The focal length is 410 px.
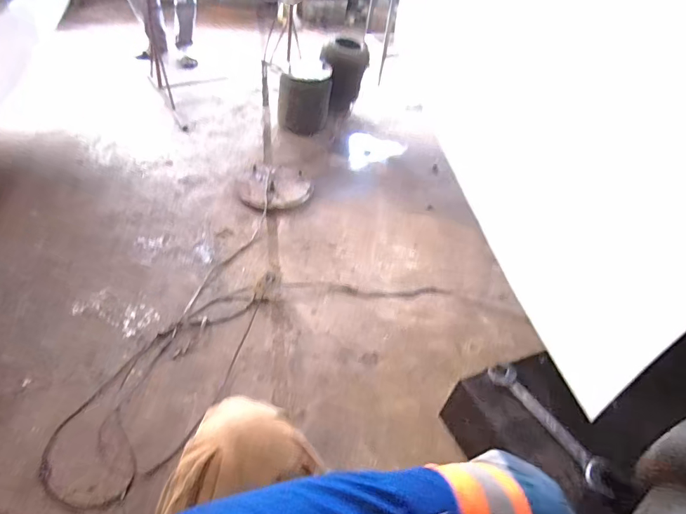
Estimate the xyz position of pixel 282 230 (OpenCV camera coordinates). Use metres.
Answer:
(-0.203, -0.087, 1.327)

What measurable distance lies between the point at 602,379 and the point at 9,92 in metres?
1.831

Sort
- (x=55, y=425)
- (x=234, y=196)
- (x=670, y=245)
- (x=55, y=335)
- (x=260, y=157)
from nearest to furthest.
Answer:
1. (x=670, y=245)
2. (x=55, y=425)
3. (x=55, y=335)
4. (x=234, y=196)
5. (x=260, y=157)

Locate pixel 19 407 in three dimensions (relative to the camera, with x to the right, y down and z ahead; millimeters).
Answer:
(-663, 308, 765)

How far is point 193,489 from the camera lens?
1.070ft

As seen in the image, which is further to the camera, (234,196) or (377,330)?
(234,196)

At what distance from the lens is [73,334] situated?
922 millimetres

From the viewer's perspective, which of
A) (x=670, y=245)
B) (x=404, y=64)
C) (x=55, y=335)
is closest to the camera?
(x=670, y=245)

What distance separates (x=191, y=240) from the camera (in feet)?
4.021

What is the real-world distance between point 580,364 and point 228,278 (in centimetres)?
83.9

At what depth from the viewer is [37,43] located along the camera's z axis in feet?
4.737

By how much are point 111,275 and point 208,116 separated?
1000mm

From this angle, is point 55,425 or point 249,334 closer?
point 55,425

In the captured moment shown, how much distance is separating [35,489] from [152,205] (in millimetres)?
877

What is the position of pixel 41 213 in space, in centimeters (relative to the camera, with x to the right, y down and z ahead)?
(-95.1, -13.8, 118.7)

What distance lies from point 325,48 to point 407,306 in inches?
46.80

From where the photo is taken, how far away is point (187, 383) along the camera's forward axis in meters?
0.888

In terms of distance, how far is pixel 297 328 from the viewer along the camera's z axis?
1059mm

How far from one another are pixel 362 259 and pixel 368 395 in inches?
17.68

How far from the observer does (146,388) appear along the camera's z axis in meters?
0.864

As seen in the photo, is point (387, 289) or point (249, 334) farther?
point (387, 289)

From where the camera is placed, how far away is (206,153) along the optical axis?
62.47 inches

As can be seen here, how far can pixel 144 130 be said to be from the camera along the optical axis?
1656 mm
